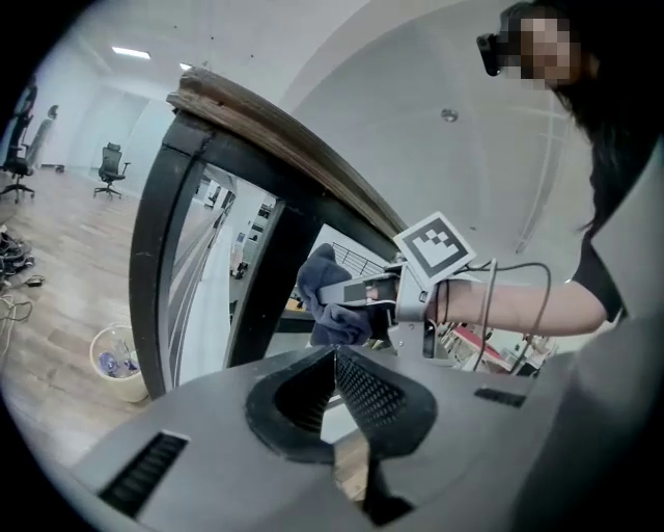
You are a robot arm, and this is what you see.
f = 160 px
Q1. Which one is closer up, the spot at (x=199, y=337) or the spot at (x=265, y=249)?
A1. the spot at (x=265, y=249)

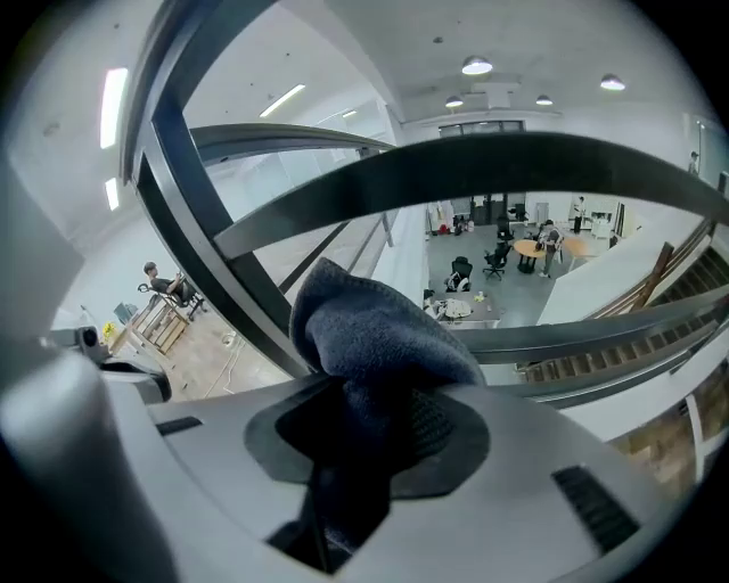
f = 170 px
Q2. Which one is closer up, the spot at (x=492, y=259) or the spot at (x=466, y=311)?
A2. the spot at (x=466, y=311)

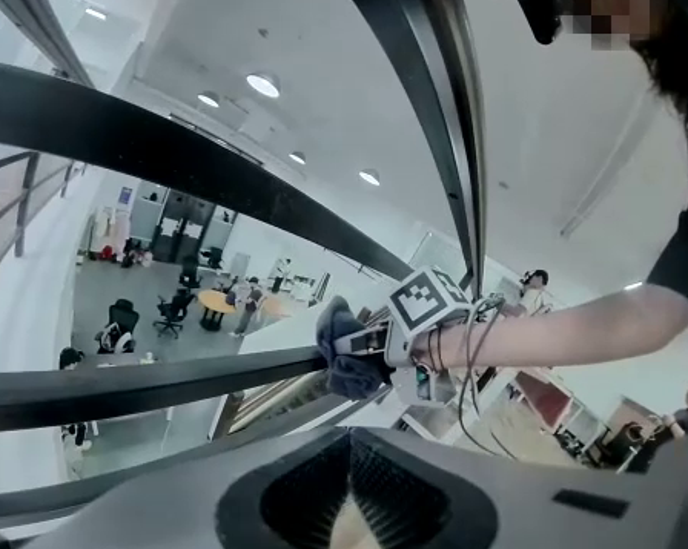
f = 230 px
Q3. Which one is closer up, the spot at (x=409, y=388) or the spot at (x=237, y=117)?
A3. the spot at (x=409, y=388)

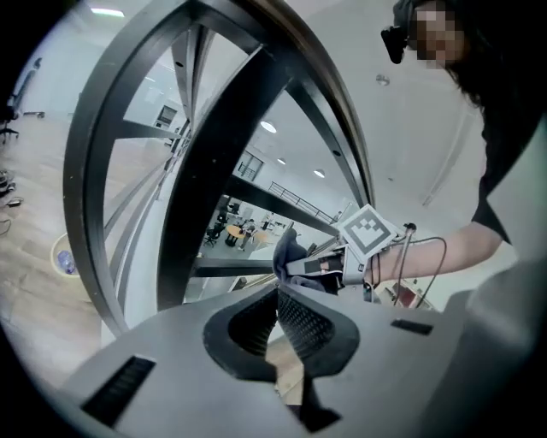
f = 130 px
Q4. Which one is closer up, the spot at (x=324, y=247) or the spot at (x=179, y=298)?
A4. the spot at (x=179, y=298)

